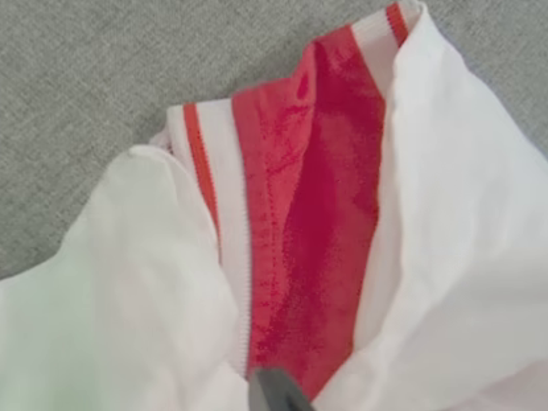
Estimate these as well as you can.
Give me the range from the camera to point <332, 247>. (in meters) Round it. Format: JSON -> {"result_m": 0.19}
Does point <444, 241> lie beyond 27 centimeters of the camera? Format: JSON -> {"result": false}
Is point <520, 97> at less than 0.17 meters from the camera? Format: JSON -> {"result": false}
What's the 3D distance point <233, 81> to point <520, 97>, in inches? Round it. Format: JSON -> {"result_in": 4}
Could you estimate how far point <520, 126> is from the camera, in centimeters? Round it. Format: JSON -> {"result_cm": 25}
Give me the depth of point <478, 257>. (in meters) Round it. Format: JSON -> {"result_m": 0.20}
